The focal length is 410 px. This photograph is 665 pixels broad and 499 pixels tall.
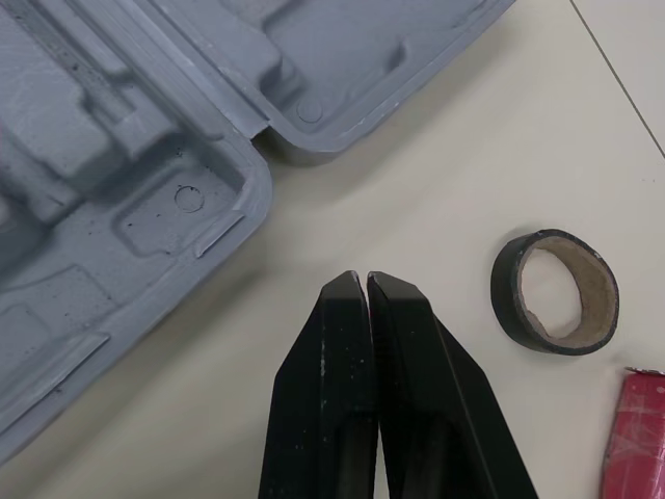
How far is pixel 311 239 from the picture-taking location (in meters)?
0.128

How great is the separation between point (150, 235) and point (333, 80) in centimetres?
7.8

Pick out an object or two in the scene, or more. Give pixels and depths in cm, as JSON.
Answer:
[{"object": "tape roll", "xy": [555, 293], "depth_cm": 14.7}]

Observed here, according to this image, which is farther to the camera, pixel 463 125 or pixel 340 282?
pixel 463 125

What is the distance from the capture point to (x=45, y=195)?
0.103m

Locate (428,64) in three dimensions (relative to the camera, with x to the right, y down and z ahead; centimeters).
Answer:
(2.8, -5.4, 11.5)

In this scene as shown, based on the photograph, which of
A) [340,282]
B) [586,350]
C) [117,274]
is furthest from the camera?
[586,350]

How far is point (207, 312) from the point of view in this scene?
0.114 meters

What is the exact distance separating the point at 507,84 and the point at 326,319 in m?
0.138

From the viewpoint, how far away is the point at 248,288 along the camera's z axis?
118mm

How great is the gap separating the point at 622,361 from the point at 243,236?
14.7cm

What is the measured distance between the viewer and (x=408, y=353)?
0.066 meters

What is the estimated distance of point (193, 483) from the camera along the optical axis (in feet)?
0.345

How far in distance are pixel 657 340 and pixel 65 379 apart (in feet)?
0.645

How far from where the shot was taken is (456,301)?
0.450 feet

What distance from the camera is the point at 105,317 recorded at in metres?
0.106

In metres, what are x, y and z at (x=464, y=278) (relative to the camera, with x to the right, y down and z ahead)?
(0.047, 0.008, 0.140)

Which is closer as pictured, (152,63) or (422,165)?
(152,63)
